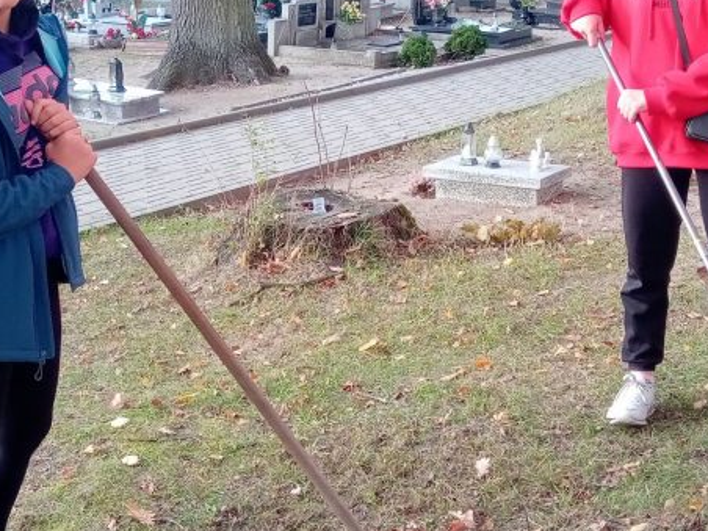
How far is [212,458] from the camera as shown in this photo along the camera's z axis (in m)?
4.61

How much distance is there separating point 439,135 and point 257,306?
627 centimetres

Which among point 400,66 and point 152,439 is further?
point 400,66

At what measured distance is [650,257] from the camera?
3985mm

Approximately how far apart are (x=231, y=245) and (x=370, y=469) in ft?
11.7

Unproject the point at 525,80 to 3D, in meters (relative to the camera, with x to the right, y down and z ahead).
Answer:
(2.30, -2.48, 16.97)

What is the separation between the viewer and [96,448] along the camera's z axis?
4826 mm

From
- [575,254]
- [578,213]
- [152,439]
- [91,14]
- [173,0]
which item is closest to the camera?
[152,439]

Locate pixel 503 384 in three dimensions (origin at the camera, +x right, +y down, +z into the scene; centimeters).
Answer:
(59, 47, 501)

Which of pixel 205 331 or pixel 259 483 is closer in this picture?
pixel 205 331

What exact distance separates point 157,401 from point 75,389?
0.57 meters

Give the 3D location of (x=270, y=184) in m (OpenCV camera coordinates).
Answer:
(-0.65, -0.63, 9.74)

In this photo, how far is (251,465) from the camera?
14.8 feet

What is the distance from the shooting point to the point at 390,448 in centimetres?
445

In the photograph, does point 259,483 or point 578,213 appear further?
point 578,213

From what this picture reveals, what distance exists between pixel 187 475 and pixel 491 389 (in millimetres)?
1252

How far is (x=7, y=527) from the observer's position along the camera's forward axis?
4.13 meters

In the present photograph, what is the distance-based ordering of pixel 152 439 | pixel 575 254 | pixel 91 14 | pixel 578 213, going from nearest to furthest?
pixel 152 439, pixel 575 254, pixel 578 213, pixel 91 14

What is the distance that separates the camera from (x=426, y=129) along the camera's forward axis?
43.9 ft

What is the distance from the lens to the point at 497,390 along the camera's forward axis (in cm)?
491

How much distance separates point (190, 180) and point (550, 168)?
3258 mm

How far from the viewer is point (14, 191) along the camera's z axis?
269 cm

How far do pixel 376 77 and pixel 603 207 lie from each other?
818 cm
